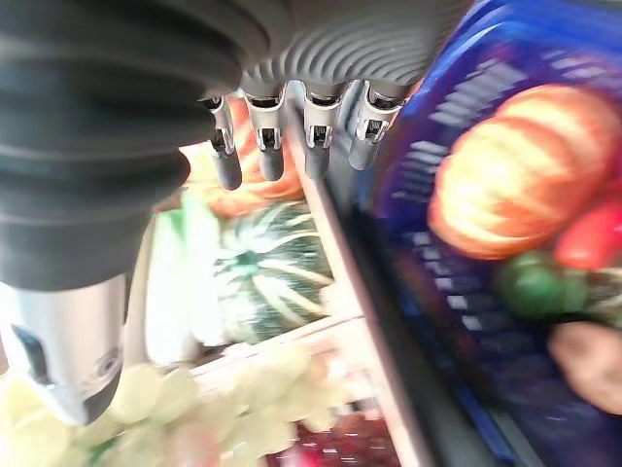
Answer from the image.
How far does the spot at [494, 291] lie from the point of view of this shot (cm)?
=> The depth is 38.1 cm.
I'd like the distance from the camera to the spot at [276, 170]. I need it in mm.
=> 185 mm or so.
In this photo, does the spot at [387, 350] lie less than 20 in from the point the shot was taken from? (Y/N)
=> Y.
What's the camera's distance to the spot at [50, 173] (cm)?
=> Looks like 4.4 cm.
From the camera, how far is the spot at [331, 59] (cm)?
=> The spot at [331, 59] sits about 7.4 cm away.
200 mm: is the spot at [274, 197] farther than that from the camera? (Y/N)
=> Y.
